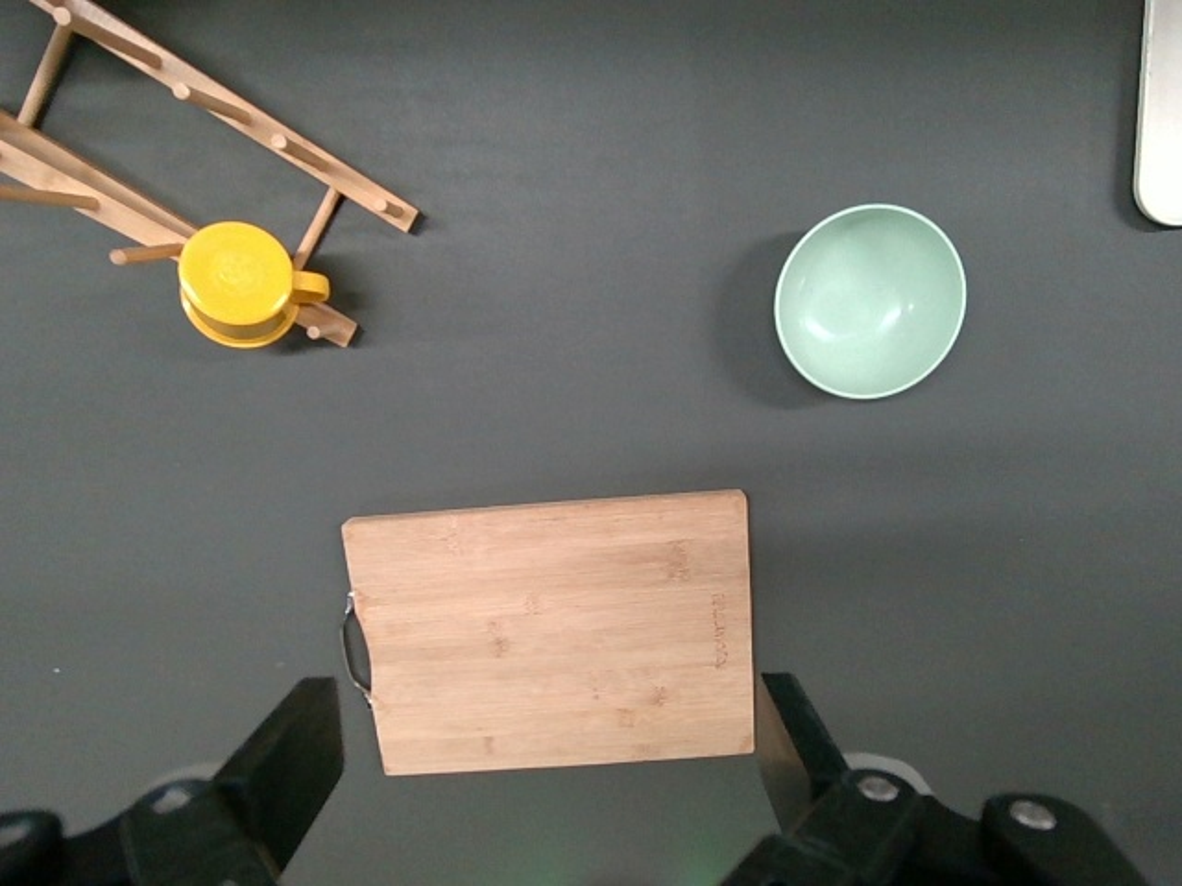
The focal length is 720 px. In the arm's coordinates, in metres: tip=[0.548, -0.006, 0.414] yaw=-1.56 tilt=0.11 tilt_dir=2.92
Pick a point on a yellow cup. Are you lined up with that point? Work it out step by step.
Yellow cup: at (244, 294)
Spot straight below the gripper: (596, 428)
Gap right in the picture ≈ -0.220 m
Gap up in the picture ≈ 0.107 m
Picture right, in the arm's axes = (cos(yaw), sin(yaw)) = (cos(-1.56), sin(-1.56)) = (0.011, -1.000)
Picture up, in the arm's axes = (-sin(yaw), cos(yaw)) = (1.000, 0.011)
Move = gap right × picture right + gap up × picture up = -0.220 × (0.011, -1.000) + 0.107 × (1.000, 0.011) = (0.105, 0.221) m
Target = tip + move = (0.548, -0.006) + (0.105, 0.221) = (0.653, 0.215) m
Length of the move = √(0.105² + 0.221²) = 0.245 m
Lined up (within 0.02 m)? 0.245 ≥ 0.02, so no
